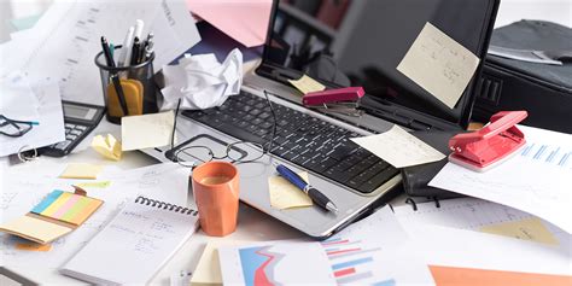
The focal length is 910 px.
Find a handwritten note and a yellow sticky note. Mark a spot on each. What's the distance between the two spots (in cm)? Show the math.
Handwritten note: at (400, 147), depth ≈ 107.8 cm
Yellow sticky note: at (439, 65), depth ≈ 112.4 cm
Offset in the image plane ≈ 11.5 cm
Depth offset = 112.4 - 107.8 = 4.6 cm
Distance = sqrt(offset in the image plane^2 + depth offset^2) = sqrt(11.5^2 + 4.6^2) = 12.4 cm
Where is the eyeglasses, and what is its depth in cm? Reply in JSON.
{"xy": [228, 152], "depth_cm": 111.4}
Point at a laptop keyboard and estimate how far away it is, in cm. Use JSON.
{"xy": [298, 140], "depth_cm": 113.1}
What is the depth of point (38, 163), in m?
1.123
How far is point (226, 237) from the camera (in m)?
0.992
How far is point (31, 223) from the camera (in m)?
0.994
